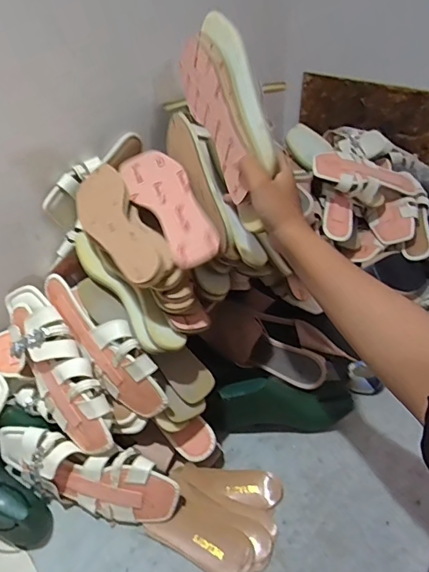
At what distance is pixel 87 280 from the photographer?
2.179 feet

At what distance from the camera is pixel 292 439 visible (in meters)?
0.686

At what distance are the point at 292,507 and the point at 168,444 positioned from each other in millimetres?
197

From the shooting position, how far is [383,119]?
1074 mm

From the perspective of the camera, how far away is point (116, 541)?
605mm

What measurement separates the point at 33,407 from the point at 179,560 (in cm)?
30.0

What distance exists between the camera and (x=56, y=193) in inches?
27.71

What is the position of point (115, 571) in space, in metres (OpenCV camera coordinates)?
(-0.130, 0.376, 0.577)

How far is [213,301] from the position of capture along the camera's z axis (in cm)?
63.3

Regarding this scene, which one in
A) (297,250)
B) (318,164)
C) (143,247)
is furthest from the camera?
(318,164)

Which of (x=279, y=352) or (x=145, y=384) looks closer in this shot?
(x=145, y=384)

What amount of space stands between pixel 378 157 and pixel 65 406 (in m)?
0.812

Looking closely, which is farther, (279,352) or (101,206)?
(279,352)

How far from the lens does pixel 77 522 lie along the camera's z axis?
625 millimetres

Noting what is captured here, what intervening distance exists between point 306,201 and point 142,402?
1.447ft

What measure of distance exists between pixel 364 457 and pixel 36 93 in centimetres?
72.4

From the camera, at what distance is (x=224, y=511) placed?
0.604 meters

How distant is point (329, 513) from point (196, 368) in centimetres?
27.2

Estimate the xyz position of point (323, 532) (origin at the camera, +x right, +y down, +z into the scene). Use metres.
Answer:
(0.147, 0.332, 0.584)

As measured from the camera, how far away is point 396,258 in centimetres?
85.0

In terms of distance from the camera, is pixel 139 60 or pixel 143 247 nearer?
pixel 143 247

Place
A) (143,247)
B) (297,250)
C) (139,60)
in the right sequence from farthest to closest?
(139,60)
(143,247)
(297,250)

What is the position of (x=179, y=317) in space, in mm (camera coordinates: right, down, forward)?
(-47, 43, 594)
